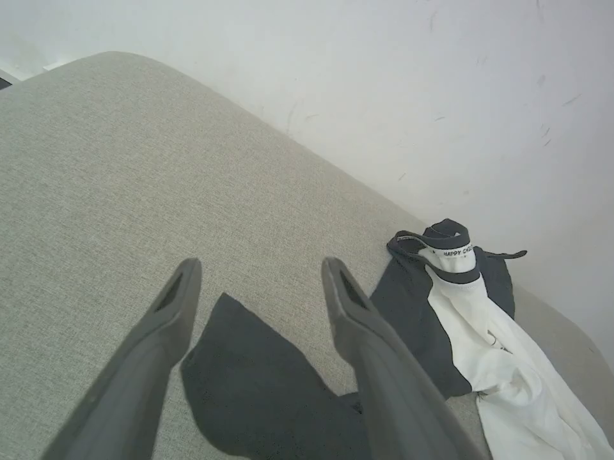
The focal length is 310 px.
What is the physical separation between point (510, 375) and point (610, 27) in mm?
510

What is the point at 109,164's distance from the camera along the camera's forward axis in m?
0.288

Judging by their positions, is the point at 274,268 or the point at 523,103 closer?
the point at 274,268

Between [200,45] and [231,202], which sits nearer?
[231,202]

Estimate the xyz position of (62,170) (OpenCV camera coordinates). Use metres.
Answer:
(-0.223, -0.055, 0.261)

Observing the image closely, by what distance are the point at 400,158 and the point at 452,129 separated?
4.09 inches

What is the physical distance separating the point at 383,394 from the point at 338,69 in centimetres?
58.0

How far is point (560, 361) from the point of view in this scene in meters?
0.524

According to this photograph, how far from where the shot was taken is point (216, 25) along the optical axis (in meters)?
0.522

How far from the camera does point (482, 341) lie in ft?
1.242

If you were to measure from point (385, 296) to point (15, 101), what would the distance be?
0.456 meters

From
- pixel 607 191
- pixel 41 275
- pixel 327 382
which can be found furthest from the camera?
pixel 607 191

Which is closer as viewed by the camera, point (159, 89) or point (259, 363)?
point (259, 363)

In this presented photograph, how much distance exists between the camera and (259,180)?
15.54 inches

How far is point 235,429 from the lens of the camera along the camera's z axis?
0.218 meters

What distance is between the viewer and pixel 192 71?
58.0 cm

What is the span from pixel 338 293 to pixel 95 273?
0.718 feet

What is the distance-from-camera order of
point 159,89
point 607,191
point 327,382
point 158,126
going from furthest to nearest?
point 607,191, point 159,89, point 158,126, point 327,382

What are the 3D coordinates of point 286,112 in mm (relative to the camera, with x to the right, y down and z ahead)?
(-40, -232, 615)

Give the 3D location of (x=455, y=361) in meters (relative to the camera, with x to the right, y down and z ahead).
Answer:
(0.162, 0.145, 0.364)

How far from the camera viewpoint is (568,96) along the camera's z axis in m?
0.528

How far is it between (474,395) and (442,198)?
438mm

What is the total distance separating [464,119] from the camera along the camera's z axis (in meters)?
0.579
